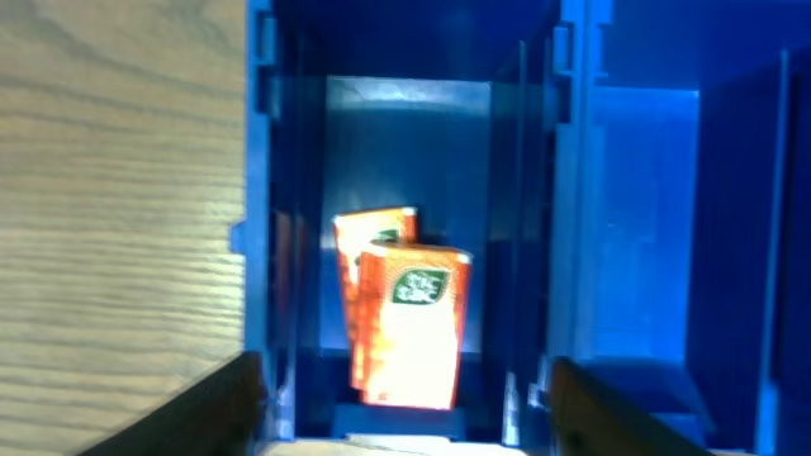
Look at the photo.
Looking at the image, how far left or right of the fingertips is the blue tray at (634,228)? right by 11.1 cm
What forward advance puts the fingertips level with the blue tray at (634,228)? 11.9 cm
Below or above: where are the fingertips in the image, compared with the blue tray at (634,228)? below
